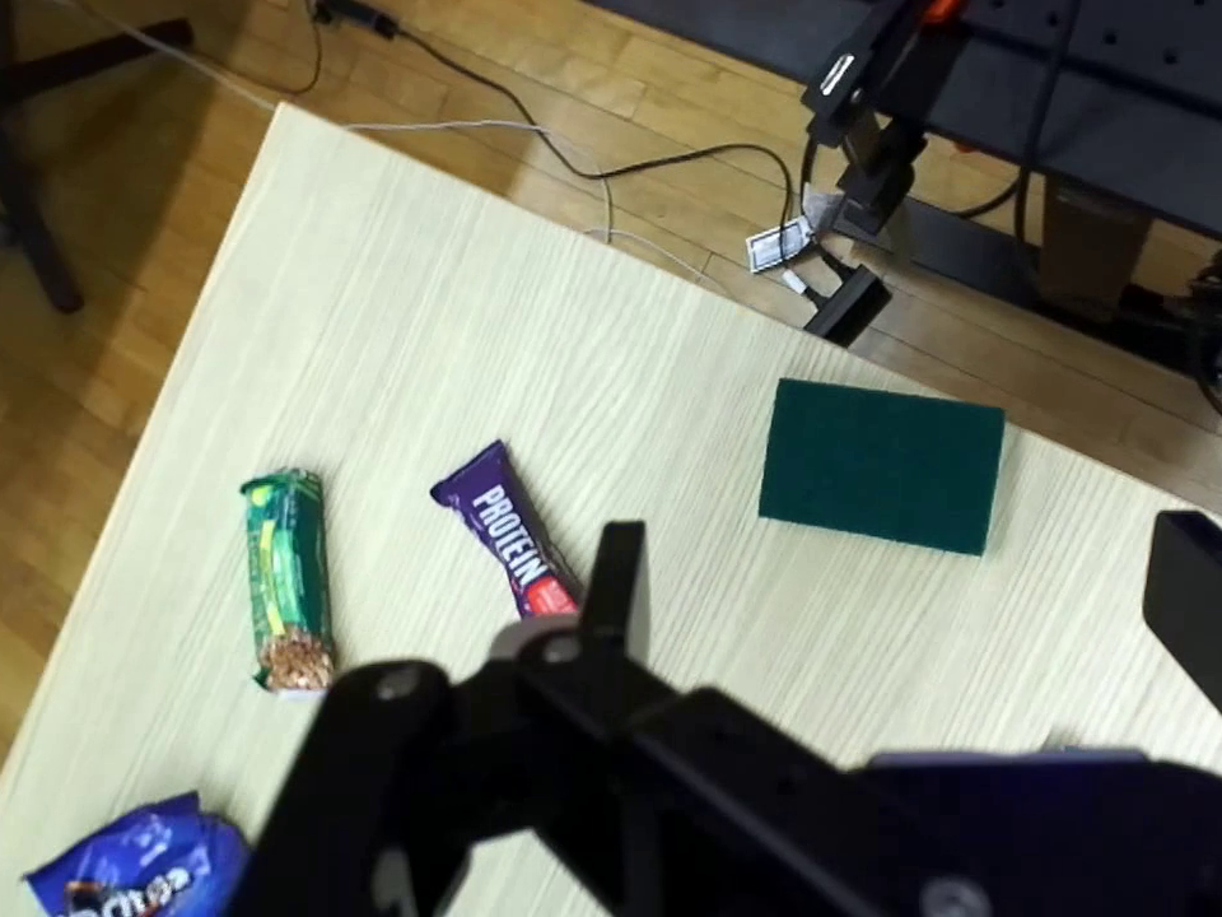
- How broad is the green bar at <285, 581>?
- roughly 4.5cm
- 10cm of clearance, enough for the sponge?
- Yes
- What is the maximum extent of the sponge?
- My estimate is 11.1cm.
- Is it the purple protein bar at <509, 529> or the black perforated platform that's farther from the camera?
- That would be the purple protein bar.
- Longest visible extent of the green bar at <285, 581>?
- Best guess, 12.9cm.
- Q: distance between the green bar at <285, 581> and the black perforated platform at <1175, 139>?
- It's about 51.0cm.
